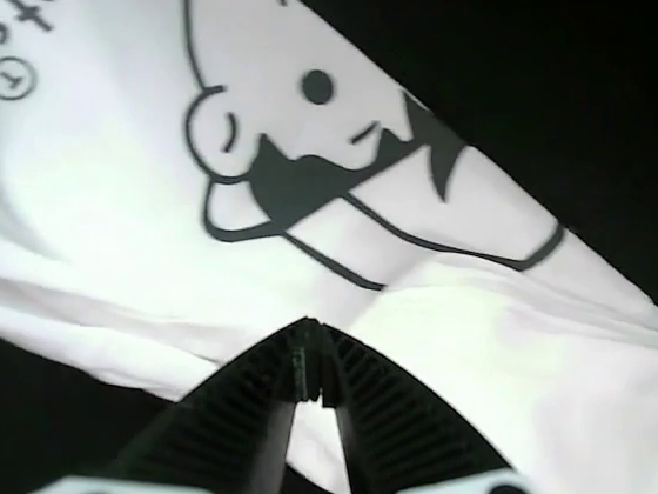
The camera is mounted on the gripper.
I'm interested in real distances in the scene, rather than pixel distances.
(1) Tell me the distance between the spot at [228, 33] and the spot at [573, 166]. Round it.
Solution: Approx. 0.12 m.
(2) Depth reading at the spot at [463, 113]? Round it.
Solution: Approx. 0.18 m.
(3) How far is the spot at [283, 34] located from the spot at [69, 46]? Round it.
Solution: Approx. 0.07 m.
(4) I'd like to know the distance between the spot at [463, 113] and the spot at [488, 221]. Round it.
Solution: Approx. 0.04 m.
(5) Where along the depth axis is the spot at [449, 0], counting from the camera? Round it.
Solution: Approx. 0.17 m.
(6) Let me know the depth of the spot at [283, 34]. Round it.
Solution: Approx. 0.18 m.
